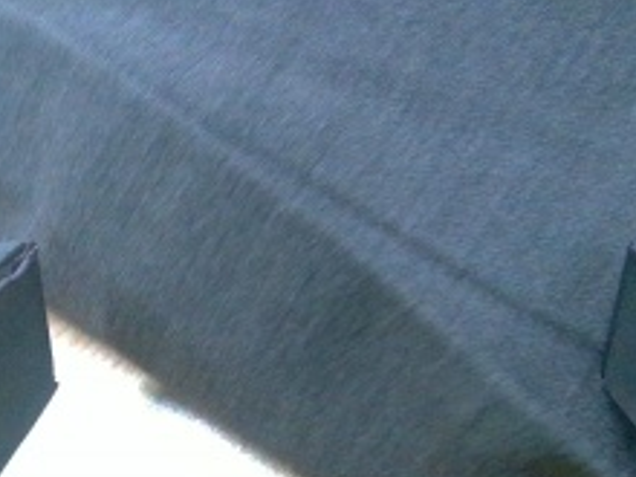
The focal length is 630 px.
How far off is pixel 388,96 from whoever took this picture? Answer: 17.7 centimetres
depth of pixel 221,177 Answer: 14.8 centimetres
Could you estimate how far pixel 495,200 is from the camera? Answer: 15.9 centimetres
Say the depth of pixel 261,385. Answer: 13.3 centimetres
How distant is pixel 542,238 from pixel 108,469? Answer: 11.2 centimetres
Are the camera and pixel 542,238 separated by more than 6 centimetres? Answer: yep
